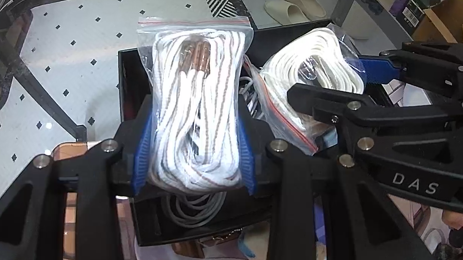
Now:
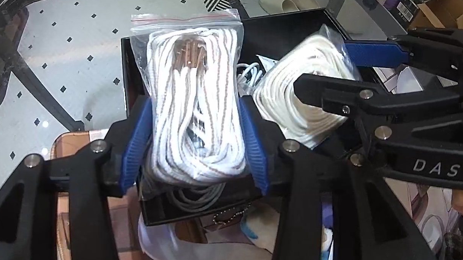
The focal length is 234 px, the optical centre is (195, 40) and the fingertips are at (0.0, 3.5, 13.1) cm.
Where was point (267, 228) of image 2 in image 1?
[264, 247]
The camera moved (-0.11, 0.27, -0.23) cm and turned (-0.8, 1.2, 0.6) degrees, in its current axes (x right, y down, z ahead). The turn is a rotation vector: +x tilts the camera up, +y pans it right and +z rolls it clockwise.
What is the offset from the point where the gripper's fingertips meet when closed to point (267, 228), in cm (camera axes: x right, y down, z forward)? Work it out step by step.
Same point in image 1: (264, 247)
Lens distortion: large, but it mostly cancels out here
With the camera's turn undone = (264, 247) rotated by (0.8, -1.2, -0.6) degrees = (260, 239)
Parallax in y = 239 − 228 = 11 px
Pixels from centre = 239 − 40 = 199 px
Depth = (focal length × move down − pixels from centre × move ahead) ÷ parallax = (234 × 0.27 − 199 × (-0.23)) ÷ 11 = (63.18 − (-45.77)) ÷ 11 = 108.95 ÷ 11 = 9.9 cm
Right of the camera ≈ 4.2 cm
Down from the camera ≈ 11.0 cm
From the fingertips = (right, down, depth) − fingertips = (4.2, 11.0, 9.9) − (0.0, 3.5, 13.1) = (4.2, 7.5, -3.2) cm
Between the fingers? no
